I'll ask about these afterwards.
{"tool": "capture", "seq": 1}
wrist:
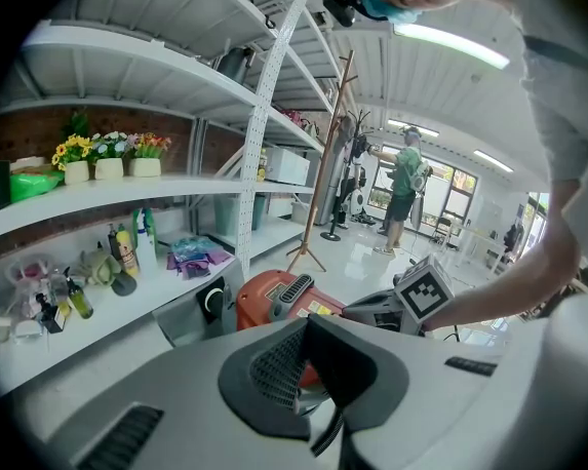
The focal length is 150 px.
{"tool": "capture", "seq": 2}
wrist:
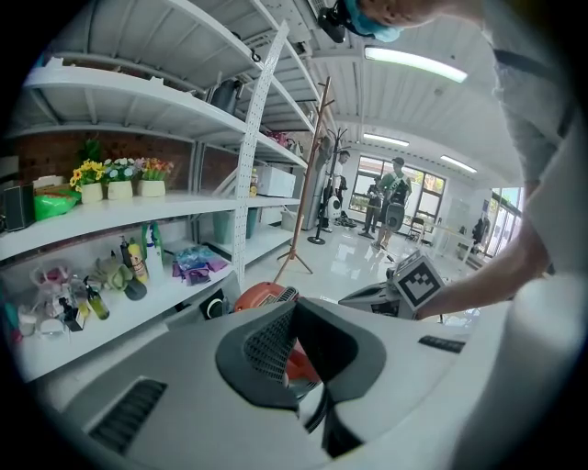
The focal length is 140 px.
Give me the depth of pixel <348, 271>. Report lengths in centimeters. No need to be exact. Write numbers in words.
One hundred forty-four centimetres
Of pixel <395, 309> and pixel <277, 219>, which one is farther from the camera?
Pixel <277, 219>
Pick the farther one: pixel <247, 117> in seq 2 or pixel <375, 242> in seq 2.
Pixel <375, 242> in seq 2
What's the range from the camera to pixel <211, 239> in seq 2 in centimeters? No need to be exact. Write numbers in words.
One hundred sixteen centimetres
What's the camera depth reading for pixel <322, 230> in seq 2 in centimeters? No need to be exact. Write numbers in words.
Two hundred eighty-six centimetres
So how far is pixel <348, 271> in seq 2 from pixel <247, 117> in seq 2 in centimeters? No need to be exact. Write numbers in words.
One hundred fifty-nine centimetres
